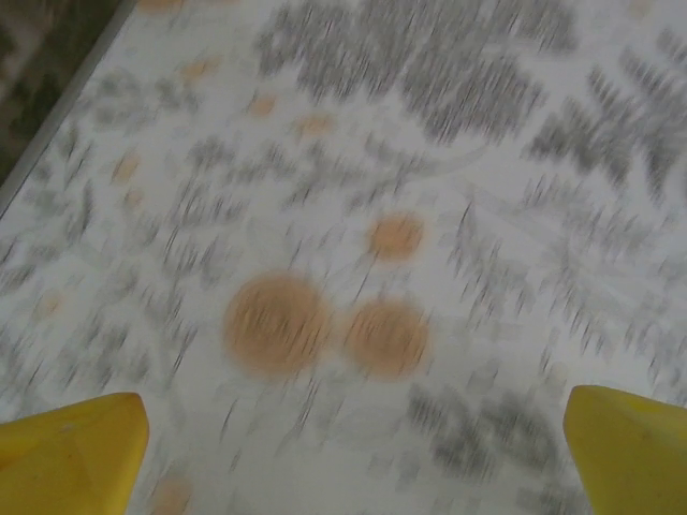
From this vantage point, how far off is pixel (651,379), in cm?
approx. 13.2 cm
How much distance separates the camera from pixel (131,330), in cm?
approx. 16.1 cm
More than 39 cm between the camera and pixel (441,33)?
no
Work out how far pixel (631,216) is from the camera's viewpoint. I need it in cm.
approx. 15.3 cm
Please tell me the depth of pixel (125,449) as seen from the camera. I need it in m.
approx. 0.087 m
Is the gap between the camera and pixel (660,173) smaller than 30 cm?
yes
